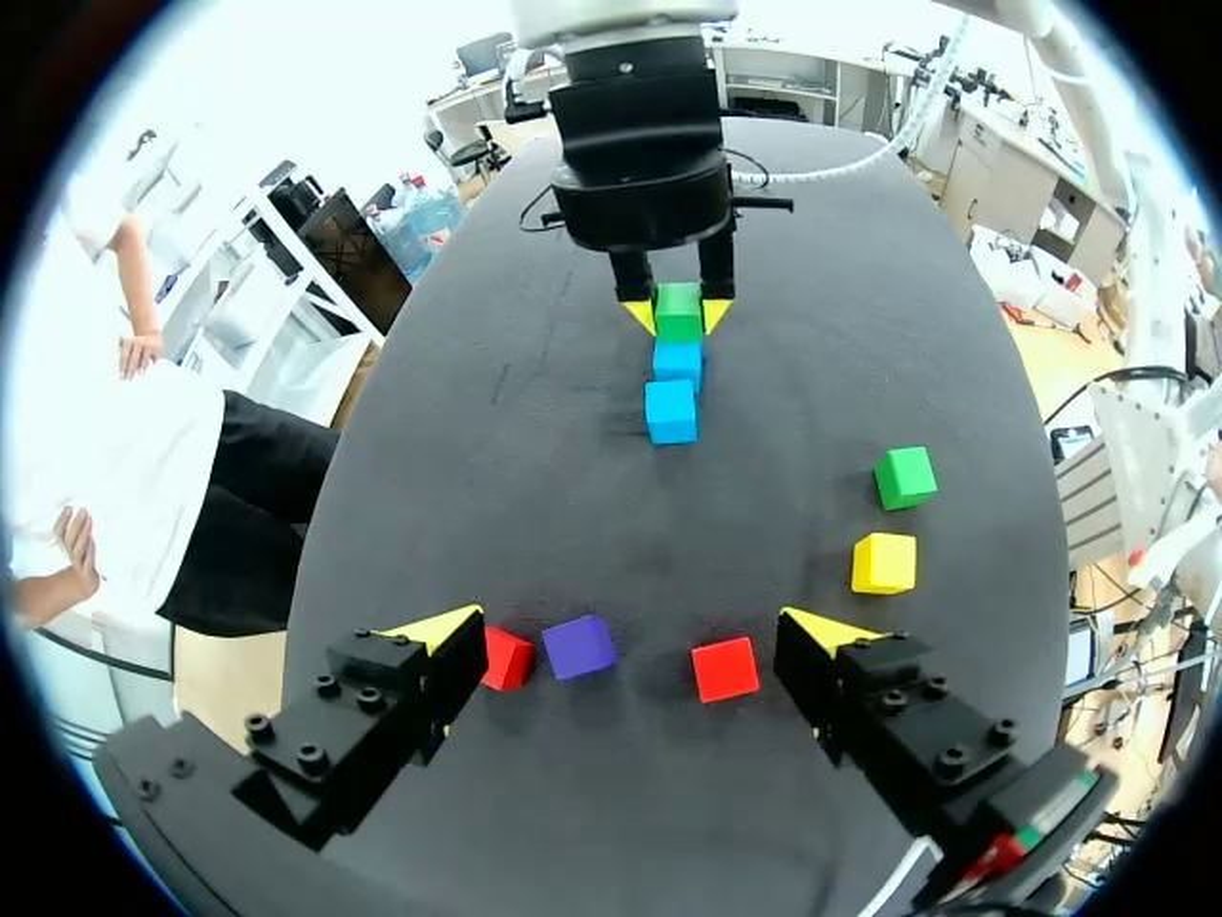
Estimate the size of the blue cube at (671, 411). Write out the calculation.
True span: about 4.1 cm
Edge pixels: (671, 381), (671, 444)
Span in the image = 444 - 381 = 63 px
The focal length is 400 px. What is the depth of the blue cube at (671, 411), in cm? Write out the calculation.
Depth = focal length * true span / span in the image = 400 * 4.1 / 63 = 26.0 cm
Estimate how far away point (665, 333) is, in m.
0.260
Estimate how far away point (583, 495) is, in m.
0.265
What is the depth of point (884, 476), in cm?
21.9
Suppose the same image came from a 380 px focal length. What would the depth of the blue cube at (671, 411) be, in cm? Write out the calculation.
Depth = focal length * true span / span in the image = 380 * 4.1 / 63 = 24.7 cm
